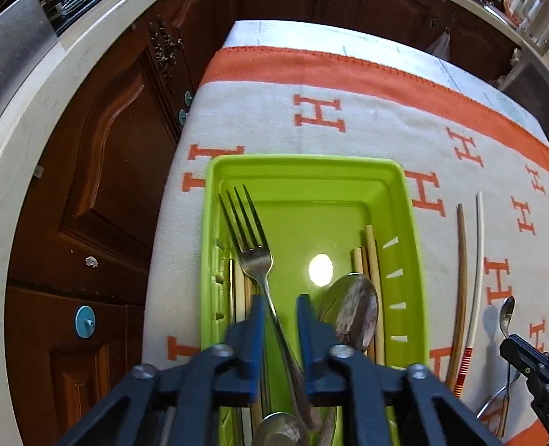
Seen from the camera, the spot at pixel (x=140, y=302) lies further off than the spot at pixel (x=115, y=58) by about 0.127 m.
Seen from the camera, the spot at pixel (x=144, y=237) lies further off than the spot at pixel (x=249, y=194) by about 0.204 m.
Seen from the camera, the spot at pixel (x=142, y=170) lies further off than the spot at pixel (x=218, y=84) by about 0.128 m.
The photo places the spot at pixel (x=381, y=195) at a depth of 0.163 m.
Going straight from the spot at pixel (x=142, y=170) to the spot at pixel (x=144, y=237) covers 0.107 m.
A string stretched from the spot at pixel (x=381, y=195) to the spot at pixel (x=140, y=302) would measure 0.366 m.
